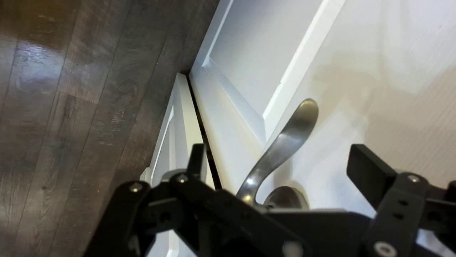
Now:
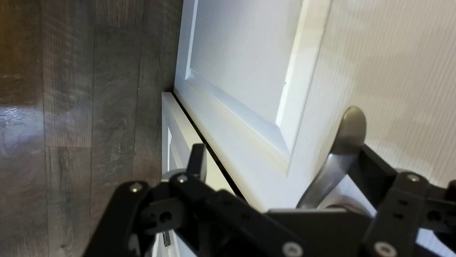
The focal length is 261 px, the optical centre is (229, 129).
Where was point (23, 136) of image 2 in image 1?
[39, 74]
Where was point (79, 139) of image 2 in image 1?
[89, 93]
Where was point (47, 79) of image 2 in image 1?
[77, 29]
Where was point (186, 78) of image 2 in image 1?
[203, 65]
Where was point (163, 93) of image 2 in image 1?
[178, 74]
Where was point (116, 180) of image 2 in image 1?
[111, 141]
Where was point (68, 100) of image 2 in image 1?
[90, 54]
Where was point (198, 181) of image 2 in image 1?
on the gripper
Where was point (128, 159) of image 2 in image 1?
[128, 125]
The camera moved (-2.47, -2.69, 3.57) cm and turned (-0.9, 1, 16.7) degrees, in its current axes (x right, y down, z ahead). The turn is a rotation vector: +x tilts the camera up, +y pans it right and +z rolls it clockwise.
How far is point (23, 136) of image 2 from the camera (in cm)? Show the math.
In image 1: (39, 74)
Lens distortion: small
Corrected for the turn = (39, 74) rotated by (0.9, -1, -16.7) degrees = (23, 128)
Parallax in y = 128 - 136 = -8 px, too small to triangulate
Depth by eye ≈ 93.0 cm
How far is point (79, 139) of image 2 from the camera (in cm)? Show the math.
In image 1: (89, 93)
Lens distortion: small
Corrected for the turn = (89, 93) rotated by (0.9, -1, -16.7) degrees = (78, 131)
Parallax in y = 131 - 139 = -8 px, too small to triangulate
Depth by eye ≈ 99.6 cm
